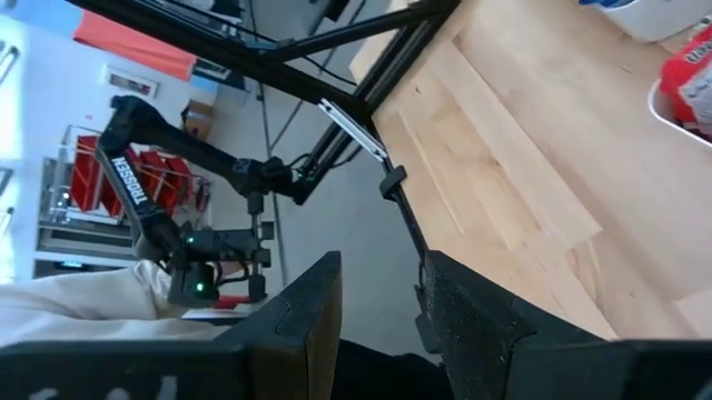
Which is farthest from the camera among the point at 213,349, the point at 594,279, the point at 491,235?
the point at 491,235

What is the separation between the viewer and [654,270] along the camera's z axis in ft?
1.01

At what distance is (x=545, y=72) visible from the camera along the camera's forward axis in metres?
0.43

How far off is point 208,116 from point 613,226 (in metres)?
5.91

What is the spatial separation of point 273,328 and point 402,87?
0.64 metres

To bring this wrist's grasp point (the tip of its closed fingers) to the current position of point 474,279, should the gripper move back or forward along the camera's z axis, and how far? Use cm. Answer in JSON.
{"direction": "back", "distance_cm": 2.5}

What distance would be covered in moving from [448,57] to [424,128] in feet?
0.38

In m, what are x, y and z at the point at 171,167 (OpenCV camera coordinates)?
(-2.381, -0.474, 4.731)

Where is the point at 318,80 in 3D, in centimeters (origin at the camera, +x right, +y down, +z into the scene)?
(-6.0, -21.6, 63.5)

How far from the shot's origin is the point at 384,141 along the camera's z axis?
2.150ft

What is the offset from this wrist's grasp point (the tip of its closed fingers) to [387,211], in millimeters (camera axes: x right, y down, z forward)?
(170, 25, 1748)

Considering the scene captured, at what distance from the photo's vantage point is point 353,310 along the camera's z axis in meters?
1.92

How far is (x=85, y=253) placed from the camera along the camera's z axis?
4974mm

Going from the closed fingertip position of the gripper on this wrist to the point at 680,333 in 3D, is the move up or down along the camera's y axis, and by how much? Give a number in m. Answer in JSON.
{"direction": "down", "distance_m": 0.087}

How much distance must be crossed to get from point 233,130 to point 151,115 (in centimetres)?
428.1

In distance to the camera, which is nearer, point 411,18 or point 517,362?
point 517,362

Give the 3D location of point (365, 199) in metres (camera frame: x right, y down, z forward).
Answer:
(0.073, -0.021, 2.043)

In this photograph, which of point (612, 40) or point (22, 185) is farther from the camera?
point (22, 185)

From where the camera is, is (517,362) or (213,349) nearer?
(213,349)

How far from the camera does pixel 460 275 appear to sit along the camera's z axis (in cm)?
8.7

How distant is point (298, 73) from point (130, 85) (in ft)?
17.24

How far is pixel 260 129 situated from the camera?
3.76 m

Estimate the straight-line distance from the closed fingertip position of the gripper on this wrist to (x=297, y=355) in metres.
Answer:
0.06

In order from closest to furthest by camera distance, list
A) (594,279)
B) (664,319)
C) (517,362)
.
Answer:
(517,362)
(664,319)
(594,279)

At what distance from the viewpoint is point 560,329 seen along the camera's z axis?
61 mm

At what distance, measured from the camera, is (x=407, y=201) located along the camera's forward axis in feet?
1.89

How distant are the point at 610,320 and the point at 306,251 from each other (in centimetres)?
221.7
